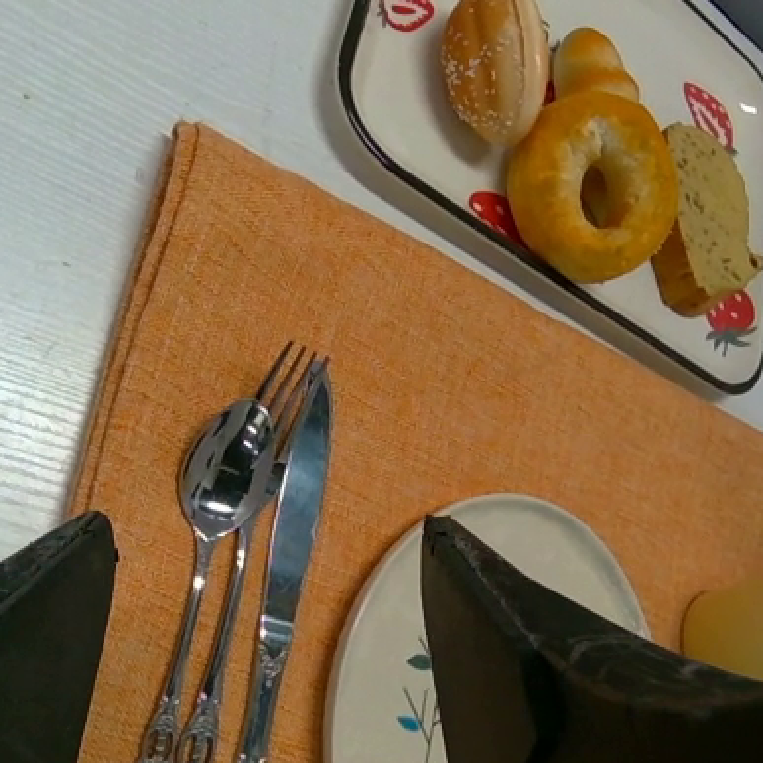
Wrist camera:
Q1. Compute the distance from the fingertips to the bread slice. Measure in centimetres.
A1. 44

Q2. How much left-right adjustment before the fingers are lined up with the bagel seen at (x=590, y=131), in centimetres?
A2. right: 16

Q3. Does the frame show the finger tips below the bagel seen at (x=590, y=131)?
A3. yes

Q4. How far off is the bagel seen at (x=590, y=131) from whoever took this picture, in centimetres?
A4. 40

